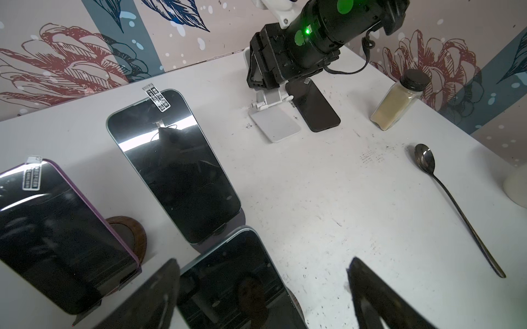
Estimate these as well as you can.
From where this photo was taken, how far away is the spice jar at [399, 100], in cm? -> 33.8 centimetres.
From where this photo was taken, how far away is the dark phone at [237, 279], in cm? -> 14.1 centimetres.
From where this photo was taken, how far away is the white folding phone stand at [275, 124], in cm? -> 38.5 centimetres.
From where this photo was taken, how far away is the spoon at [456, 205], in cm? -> 30.9 centimetres.
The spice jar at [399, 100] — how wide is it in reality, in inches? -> 1.9 inches.
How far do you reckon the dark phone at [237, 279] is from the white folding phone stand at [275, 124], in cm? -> 29.3 centimetres.
